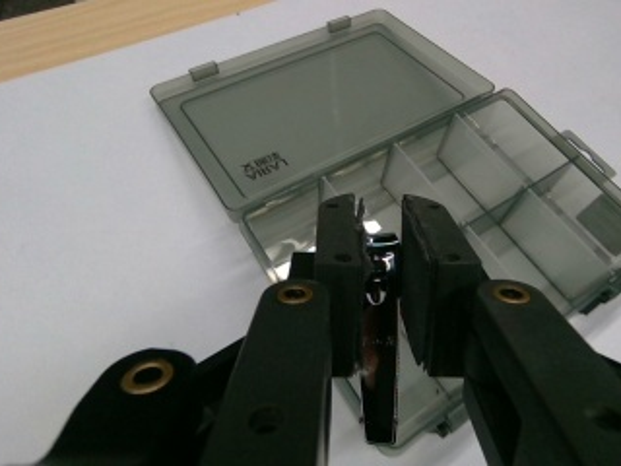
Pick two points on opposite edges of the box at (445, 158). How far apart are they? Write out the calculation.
True span ≈ 27.1 cm
Edges: (175, 127), (610, 178)
Apparent span = sqrt((610 - 175)^2 + (178 - 127)^2) = 438 px
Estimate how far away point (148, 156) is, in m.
0.269
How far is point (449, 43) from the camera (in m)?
0.355
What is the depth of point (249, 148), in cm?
26.9
